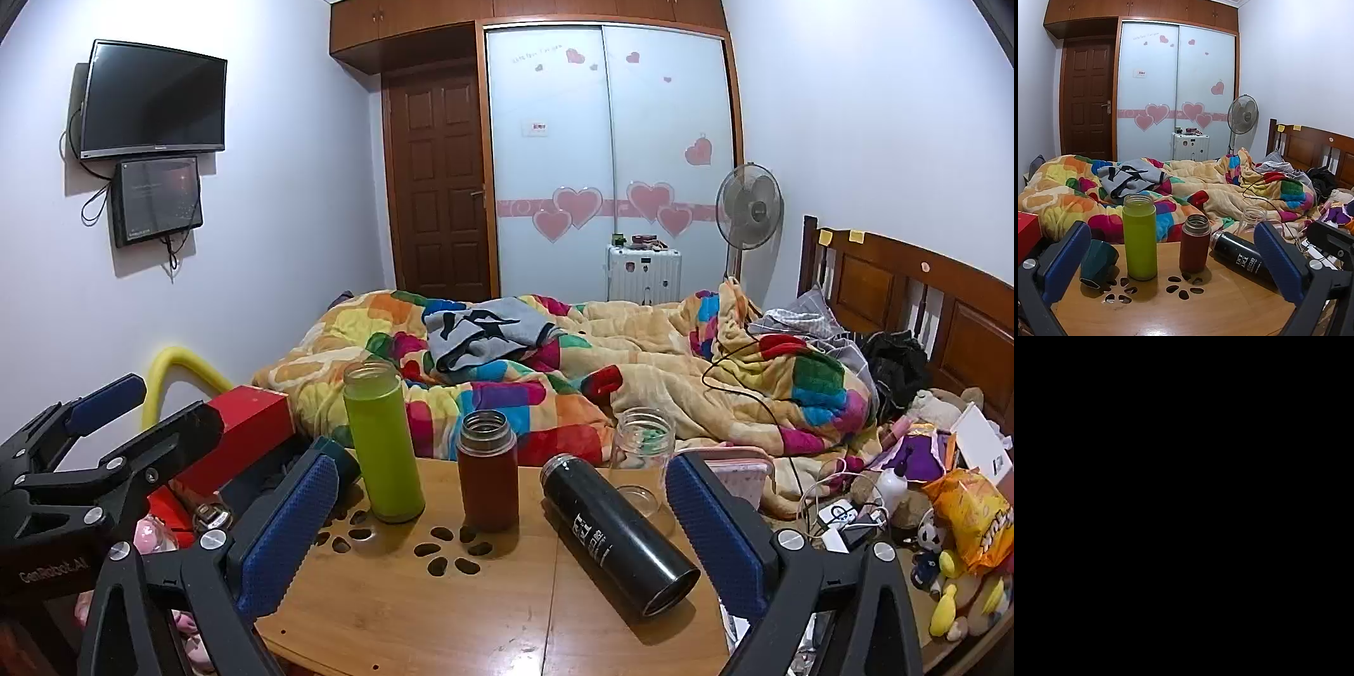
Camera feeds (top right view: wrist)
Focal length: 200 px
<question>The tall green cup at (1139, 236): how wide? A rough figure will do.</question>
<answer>Just about 6 centimeters.</answer>
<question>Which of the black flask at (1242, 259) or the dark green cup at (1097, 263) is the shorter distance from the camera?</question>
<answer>That would be the dark green cup.</answer>
